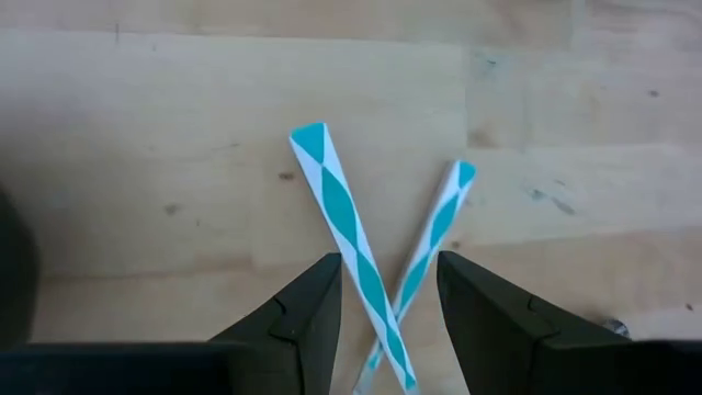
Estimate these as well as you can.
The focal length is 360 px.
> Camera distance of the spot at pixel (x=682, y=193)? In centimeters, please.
Roughly 19.6 cm.
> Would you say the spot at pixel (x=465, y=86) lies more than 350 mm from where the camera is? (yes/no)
No.
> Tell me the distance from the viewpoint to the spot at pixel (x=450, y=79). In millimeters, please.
Roughly 159 mm.
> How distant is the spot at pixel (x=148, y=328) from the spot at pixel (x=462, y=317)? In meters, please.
Roughly 0.126 m.
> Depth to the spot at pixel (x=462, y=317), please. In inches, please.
Roughly 3.4 in.
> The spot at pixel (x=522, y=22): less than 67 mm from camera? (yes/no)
No.
